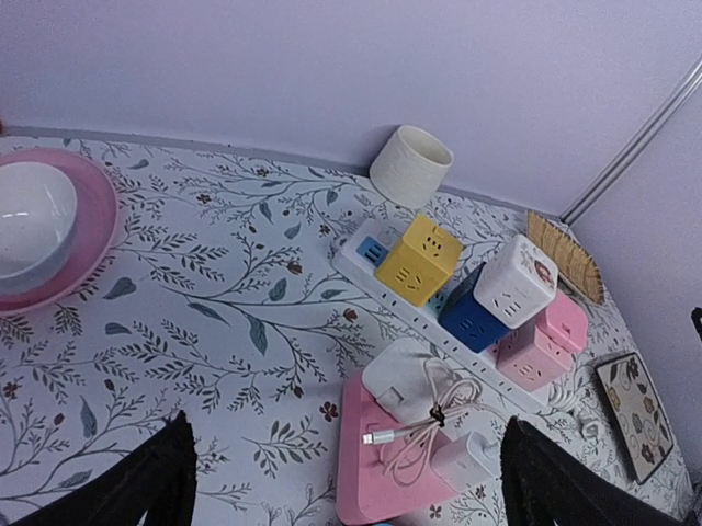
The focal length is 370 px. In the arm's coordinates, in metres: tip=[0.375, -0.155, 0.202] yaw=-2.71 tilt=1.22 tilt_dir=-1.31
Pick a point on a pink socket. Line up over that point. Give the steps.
Pink socket: pixel (368, 482)
Going straight down, the gripper lands at: (238, 494)
Gap right in the picture ≈ 0.081 m
Gap up in the picture ≈ 0.012 m
Picture right, in the arm's axes = (cos(yaw), sin(yaw)) = (cos(-2.71), sin(-2.71)) = (-0.908, -0.418)
Picture up, in the arm's axes = (-sin(yaw), cos(yaw)) = (0.418, -0.908)
Move = gap right × picture right + gap up × picture up = 0.081 × (-0.908, -0.418) + 0.012 × (0.418, -0.908) = (-0.069, -0.045) m
Goal = tip + move = (0.375, -0.155) + (-0.069, -0.045) = (0.306, -0.200) m
Distance to move = √((-0.069)² + (-0.045)²) = 0.082 m
Lined up before moving (within 0.02 m)? 0.082 ≥ 0.02, so no
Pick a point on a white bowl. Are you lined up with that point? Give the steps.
White bowl: pixel (27, 219)
Going straight down, the gripper lands at: (238, 494)
Gap right in the picture ≈ -0.229 m
Gap up in the picture ≈ 0.157 m
Picture right, in the arm's axes = (cos(yaw), sin(yaw)) = (cos(-2.71), sin(-2.71)) = (-0.908, -0.418)
Picture up, in the arm's axes = (-sin(yaw), cos(yaw)) = (0.418, -0.908)
Move = gap right × picture right + gap up × picture up = -0.229 × (-0.908, -0.418) + 0.157 × (0.418, -0.908) = (0.274, -0.047) m
Goal = tip + move = (0.375, -0.155) + (0.274, -0.047) = (0.649, -0.202) m
Distance to move = √(0.274² + (-0.047)²) = 0.278 m
Lined up (within 0.02 m)? 0.278 ≥ 0.02, so no
